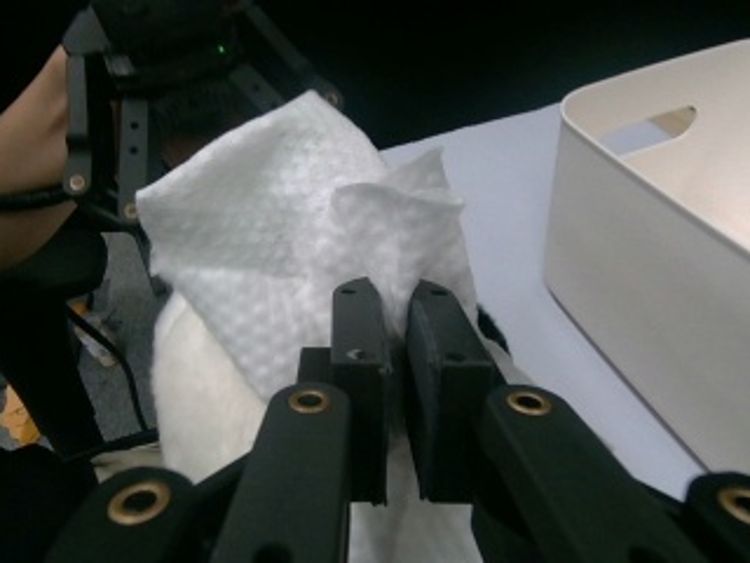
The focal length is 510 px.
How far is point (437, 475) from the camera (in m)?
0.08
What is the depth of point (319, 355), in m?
0.09
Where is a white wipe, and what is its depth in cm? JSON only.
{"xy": [298, 256], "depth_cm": 11.7}
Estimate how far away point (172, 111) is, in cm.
19.2
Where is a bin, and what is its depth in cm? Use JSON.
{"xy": [708, 247], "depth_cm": 22.2}
